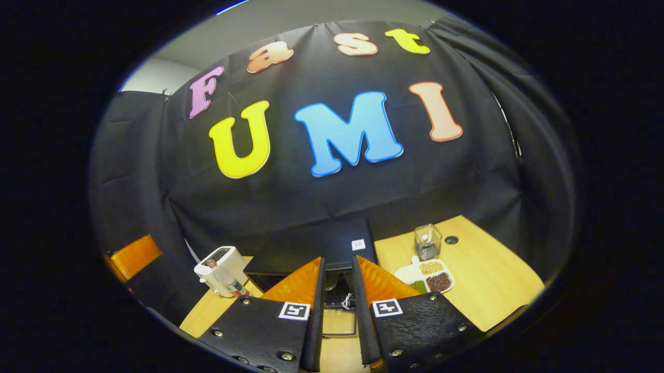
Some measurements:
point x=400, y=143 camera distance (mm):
519
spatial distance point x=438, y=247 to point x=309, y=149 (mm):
571
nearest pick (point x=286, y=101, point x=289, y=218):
point x=286, y=101
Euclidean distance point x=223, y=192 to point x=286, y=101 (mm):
490
